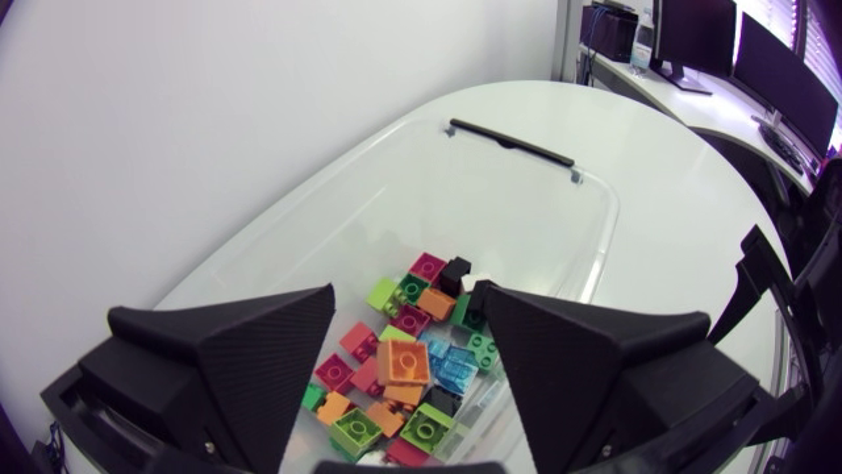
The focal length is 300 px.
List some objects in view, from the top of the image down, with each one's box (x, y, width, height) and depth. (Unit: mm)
1. clear plastic bin: [158, 118, 460, 355], 236 mm
2. red toy block: [409, 253, 38, 31], 327 mm
3. orange toy block: [416, 288, 39, 35], 281 mm
4. red toy block: [389, 304, 41, 33], 285 mm
5. red toy block: [339, 323, 39, 39], 260 mm
6. lime green toy block: [379, 324, 37, 17], 267 mm
7. lime green toy block: [467, 333, 32, 40], 255 mm
8. orange toy block: [376, 340, 54, 46], 226 mm
9. red toy block: [314, 353, 40, 41], 253 mm
10. red toy block: [350, 357, 34, 41], 236 mm
11. lime green toy block: [301, 383, 25, 29], 226 mm
12. orange toy block: [316, 391, 35, 34], 219 mm
13. orange toy block: [366, 402, 39, 36], 206 mm
14. lime green toy block: [400, 403, 54, 51], 190 mm
15. lime green toy block: [329, 408, 53, 49], 190 mm
16. red toy block: [385, 437, 44, 30], 187 mm

